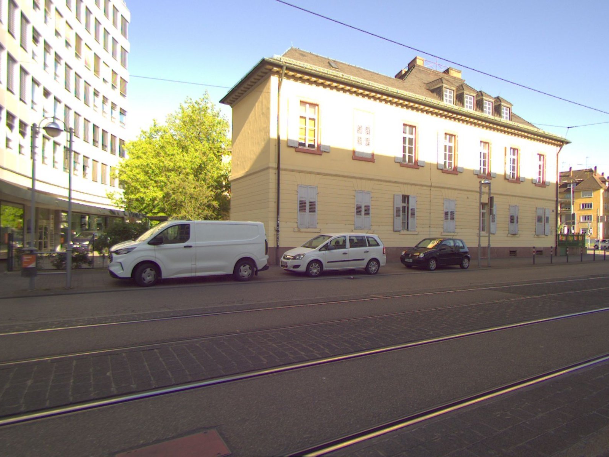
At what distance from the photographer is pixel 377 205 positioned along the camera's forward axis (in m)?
21.0

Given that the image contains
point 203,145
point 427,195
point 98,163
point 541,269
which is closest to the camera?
point 541,269

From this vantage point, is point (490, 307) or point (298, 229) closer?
point (490, 307)

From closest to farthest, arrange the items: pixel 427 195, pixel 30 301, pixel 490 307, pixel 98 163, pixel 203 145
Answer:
pixel 490 307, pixel 30 301, pixel 427 195, pixel 203 145, pixel 98 163

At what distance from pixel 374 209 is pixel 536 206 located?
1617 centimetres

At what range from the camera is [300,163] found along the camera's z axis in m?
18.3

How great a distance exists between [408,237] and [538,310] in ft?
50.4

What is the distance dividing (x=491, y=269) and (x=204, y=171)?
20.6 meters

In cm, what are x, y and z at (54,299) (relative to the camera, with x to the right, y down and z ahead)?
(-553, 150, 819)

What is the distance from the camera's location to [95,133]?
118 feet

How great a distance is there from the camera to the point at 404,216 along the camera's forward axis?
22.3 meters

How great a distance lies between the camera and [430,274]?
14206 mm

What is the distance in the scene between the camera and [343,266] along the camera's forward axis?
54.0ft

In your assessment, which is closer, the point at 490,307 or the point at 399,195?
the point at 490,307

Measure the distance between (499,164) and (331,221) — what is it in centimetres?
1516

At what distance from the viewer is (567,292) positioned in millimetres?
9265

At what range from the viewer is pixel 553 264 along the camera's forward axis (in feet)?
66.1

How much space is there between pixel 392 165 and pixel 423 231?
4.45 m

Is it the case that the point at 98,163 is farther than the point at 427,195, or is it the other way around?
the point at 98,163

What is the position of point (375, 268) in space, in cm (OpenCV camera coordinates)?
(298, 161, 1585)

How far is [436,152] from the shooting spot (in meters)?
23.4

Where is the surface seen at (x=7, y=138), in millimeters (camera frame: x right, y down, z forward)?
(-17831, -5183, 22256)

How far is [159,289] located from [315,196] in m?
10.5
